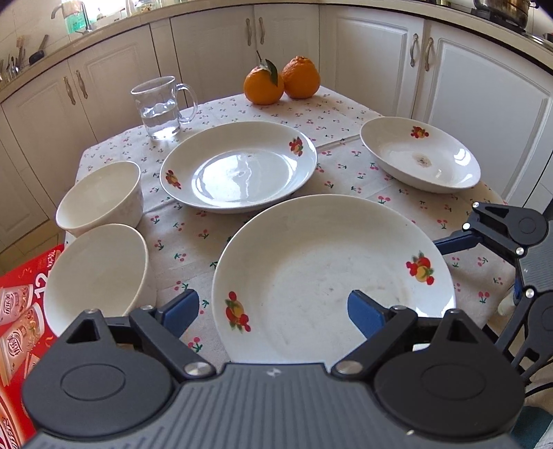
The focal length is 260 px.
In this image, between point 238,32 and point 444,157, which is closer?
point 444,157

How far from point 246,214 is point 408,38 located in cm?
99.2

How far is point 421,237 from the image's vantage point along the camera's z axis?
193 mm

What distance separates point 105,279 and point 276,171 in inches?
8.91

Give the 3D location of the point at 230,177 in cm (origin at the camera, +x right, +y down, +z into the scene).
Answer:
(-5.2, -6.7, 30.6)

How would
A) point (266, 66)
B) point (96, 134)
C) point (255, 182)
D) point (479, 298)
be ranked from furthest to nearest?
point (96, 134) → point (266, 66) → point (255, 182) → point (479, 298)

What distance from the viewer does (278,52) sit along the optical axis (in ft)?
3.474

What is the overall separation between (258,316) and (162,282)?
9.4cm

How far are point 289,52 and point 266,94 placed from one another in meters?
0.926

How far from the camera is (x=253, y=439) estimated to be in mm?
35

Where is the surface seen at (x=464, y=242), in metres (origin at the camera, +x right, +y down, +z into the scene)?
(0.172, 0.010, 0.186)

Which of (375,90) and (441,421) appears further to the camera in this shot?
(375,90)

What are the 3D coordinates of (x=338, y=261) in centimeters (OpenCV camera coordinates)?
(5.7, 2.6, 22.1)

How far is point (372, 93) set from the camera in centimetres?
100.6

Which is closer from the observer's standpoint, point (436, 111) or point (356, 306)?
point (356, 306)

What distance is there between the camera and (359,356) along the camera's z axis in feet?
0.212

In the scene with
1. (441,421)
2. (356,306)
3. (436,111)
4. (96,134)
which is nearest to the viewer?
(441,421)

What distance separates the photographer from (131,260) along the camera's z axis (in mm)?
200

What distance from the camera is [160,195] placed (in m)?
0.295

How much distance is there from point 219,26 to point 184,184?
1019 millimetres

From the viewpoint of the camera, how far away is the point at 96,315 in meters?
0.081

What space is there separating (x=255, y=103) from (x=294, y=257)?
0.374m

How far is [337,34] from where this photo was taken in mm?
966
